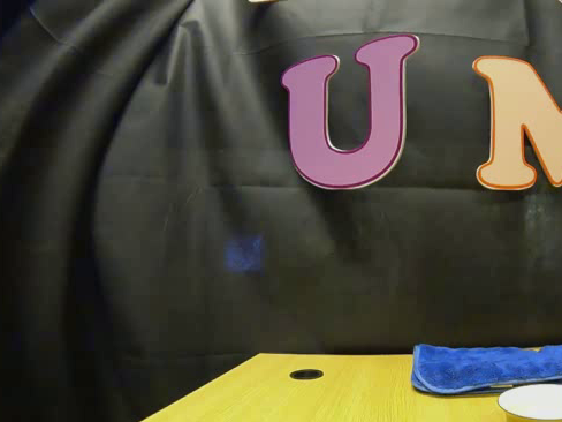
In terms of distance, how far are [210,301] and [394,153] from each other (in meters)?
0.460

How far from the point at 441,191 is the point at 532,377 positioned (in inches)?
14.99

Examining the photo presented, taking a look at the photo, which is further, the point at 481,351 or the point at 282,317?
the point at 282,317

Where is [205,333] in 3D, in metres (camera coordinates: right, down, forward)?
(-0.168, 0.255, 0.698)

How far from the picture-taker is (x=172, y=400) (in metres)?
0.653

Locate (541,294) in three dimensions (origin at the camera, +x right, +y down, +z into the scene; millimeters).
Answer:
(448, 161, 506)

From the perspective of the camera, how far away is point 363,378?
0.484 m

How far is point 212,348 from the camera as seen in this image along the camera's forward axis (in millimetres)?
693

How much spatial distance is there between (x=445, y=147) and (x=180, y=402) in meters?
0.608

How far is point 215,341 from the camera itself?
69.6 centimetres

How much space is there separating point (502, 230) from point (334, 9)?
67.0 centimetres

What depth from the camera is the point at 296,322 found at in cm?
67.1

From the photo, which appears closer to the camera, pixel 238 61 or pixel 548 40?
pixel 548 40

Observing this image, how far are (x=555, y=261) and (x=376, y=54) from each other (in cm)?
52.4

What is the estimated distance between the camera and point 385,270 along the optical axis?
0.620 m

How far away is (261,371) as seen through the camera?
0.564 meters

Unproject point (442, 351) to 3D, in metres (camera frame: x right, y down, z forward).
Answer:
(0.234, 0.242, 0.480)

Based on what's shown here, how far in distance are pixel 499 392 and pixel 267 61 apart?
81.9cm

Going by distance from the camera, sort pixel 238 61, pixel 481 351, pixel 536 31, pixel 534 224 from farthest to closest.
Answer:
pixel 238 61 → pixel 536 31 → pixel 534 224 → pixel 481 351

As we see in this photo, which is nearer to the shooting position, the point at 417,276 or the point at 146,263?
the point at 417,276

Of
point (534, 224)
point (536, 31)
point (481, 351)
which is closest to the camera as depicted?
point (481, 351)

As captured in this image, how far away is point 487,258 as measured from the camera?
54.9cm

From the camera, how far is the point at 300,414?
0.366 meters
